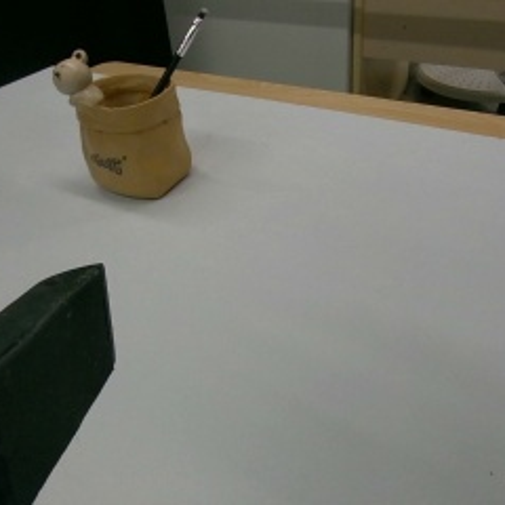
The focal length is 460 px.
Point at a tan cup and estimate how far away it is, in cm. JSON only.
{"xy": [135, 148], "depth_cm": 33.4}
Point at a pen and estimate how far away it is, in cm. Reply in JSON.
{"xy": [188, 41], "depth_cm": 34.2}
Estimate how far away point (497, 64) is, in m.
1.324
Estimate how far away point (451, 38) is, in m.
1.344
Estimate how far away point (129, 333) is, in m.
0.257
